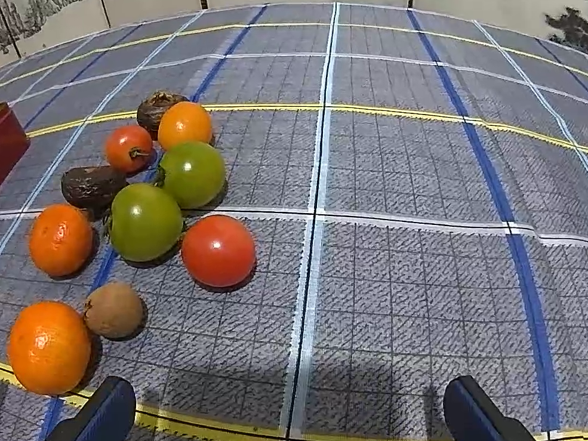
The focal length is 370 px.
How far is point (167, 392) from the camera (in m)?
0.136
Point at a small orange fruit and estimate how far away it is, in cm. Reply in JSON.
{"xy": [48, 347], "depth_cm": 11.8}
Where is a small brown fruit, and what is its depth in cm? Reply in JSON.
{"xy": [114, 307], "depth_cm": 13.7}
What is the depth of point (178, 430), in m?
0.127
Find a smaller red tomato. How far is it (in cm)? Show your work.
Position in the image: (217, 245)
Opposite edges: (215, 214), (221, 288)
Apparent size = sqrt((221 - 215)^2 + (288 - 214)^2) = 74 px
True size ≈ 3.1 cm
Depth = focal length * true size / apparent size = 370 * 3.1 / 74 = 15.5 cm
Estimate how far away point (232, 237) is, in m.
0.148
